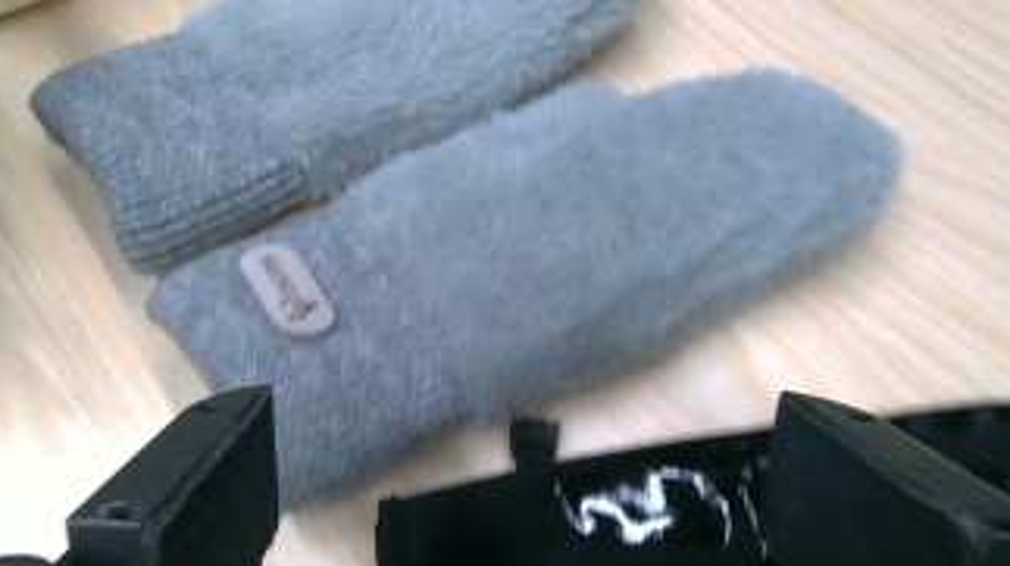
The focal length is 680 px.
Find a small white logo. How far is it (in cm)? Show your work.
Location: (279, 279)
Edges: (262, 306), (310, 277)
Apparent span = sqrt((310 - 262)^2 + (306 - 277)^2) = 56 px
Real span: about 1.5 cm
Depth = focal length * real span / apparent span = 680 * 1.5 / 56 = 18.2 cm
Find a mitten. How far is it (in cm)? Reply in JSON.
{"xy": [551, 242], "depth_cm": 18.8}
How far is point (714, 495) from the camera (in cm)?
18.1
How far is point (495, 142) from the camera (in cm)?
21.3
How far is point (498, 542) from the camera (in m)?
0.17
